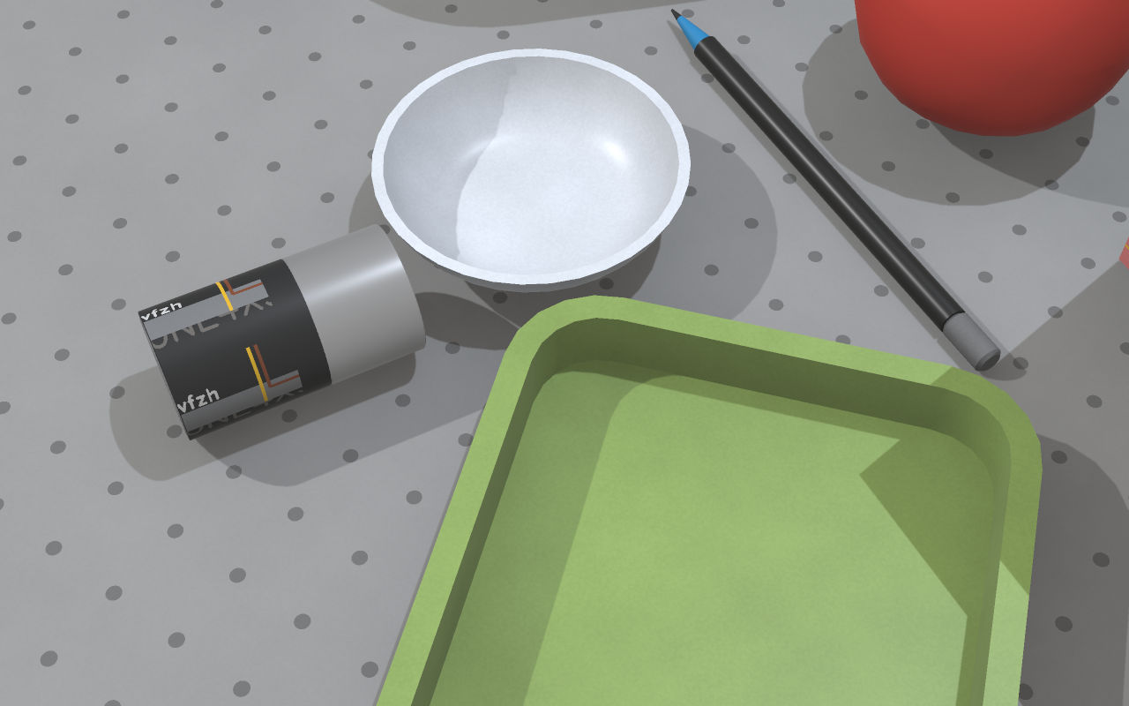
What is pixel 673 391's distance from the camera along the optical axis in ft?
1.23

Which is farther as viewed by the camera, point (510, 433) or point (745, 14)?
point (745, 14)

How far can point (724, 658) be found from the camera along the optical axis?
1.093ft

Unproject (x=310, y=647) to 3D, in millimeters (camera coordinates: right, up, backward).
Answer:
(-57, -65, -339)

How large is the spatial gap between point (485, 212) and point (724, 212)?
0.07m

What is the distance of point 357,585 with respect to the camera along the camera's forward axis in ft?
1.14

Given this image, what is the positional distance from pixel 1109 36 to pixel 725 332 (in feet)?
0.41

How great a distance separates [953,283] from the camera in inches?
15.64

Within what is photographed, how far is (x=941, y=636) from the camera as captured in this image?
1.101 ft

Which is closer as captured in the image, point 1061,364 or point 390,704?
point 390,704

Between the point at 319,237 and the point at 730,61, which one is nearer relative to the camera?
the point at 319,237

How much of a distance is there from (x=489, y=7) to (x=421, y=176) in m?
0.08

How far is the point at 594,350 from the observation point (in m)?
0.38

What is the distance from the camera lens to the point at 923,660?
33.2 cm

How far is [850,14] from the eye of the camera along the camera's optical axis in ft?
1.50

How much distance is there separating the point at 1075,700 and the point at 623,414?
0.12 meters

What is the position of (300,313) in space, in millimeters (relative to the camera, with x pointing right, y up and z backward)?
(-61, 9, -355)
